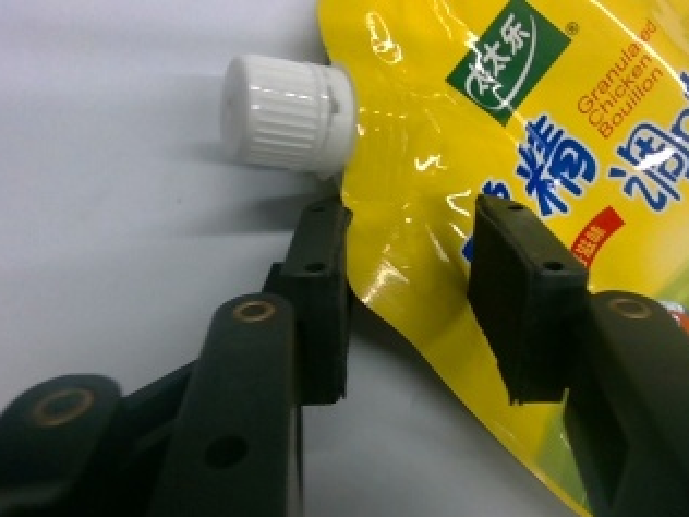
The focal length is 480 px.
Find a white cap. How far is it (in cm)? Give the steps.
Position in the image: (286, 99)
Edges: (223, 106), (354, 125)
Apparent size = sqrt((354 - 223)^2 + (125 - 106)^2) = 132 px
True size ≈ 2.4 cm
Distance = focal length * true size / apparent size = 480 * 2.4 / 132 = 8.7 cm
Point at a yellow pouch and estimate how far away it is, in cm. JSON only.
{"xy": [631, 114], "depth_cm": 11.9}
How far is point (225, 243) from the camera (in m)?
0.10
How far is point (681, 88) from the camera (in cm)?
12.1
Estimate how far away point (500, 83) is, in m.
0.11
